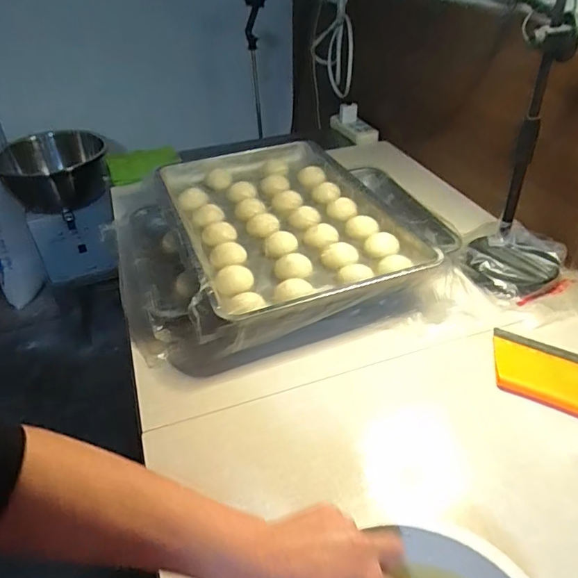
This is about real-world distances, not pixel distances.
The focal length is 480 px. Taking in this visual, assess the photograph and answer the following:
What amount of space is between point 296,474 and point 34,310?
2.064 meters

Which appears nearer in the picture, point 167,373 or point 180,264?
point 167,373

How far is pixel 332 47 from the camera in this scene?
1784 millimetres

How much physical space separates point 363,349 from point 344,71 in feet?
4.579

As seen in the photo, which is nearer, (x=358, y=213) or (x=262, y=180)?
(x=358, y=213)

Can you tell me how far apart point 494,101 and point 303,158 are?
0.465 meters

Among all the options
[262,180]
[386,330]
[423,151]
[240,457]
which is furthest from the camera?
[423,151]

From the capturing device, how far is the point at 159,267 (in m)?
0.873

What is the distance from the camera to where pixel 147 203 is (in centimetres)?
109.6

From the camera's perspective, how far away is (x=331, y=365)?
74.4 cm

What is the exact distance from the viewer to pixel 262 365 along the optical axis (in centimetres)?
75.0

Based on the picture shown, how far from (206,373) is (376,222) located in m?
0.433

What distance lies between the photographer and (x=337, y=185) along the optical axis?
3.588 feet

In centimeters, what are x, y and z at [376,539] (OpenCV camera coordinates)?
(7.5, 21.4, 41.4)

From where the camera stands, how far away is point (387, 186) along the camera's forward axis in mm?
1168

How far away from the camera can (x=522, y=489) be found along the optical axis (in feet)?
1.913

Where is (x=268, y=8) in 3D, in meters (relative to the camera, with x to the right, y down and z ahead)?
(-0.069, -0.942, 1.625)

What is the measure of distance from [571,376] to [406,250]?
0.333m

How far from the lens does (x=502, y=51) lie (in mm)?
1026

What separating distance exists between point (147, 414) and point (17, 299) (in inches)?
75.84

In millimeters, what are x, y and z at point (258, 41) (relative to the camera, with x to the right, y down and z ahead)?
(-104, -854, 1668)

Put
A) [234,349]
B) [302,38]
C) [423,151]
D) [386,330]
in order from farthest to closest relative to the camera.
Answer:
[302,38] > [423,151] > [386,330] > [234,349]

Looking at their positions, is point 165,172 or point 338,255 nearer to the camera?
point 338,255
